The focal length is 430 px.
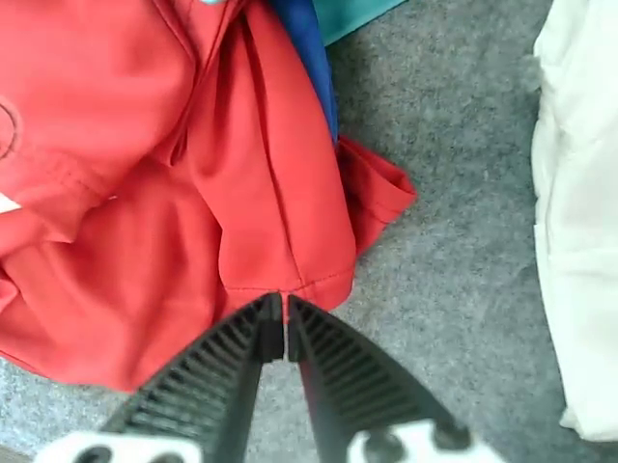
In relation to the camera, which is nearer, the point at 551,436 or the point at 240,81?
the point at 240,81

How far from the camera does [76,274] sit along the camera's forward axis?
0.176 m

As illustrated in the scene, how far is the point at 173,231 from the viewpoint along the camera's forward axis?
187 millimetres

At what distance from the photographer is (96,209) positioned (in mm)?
169

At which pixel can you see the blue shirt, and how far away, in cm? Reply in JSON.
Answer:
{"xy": [307, 57], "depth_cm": 17.0}

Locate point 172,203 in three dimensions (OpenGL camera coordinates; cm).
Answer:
(-5.5, 1.2, -17.9)

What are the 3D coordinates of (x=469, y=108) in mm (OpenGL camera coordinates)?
(76, 58, -206)

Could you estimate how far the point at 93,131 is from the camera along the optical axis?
13.5cm

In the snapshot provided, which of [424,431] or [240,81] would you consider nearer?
[424,431]

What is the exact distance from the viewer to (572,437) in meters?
0.216

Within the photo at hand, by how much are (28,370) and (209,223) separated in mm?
150

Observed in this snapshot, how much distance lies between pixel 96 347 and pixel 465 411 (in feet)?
0.607

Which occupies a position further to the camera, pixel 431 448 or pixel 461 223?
pixel 461 223

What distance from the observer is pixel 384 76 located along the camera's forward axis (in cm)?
21.0

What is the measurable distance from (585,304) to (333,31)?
0.547 feet

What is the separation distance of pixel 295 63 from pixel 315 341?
0.106m

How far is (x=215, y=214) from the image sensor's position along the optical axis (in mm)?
165

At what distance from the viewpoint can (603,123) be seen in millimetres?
165
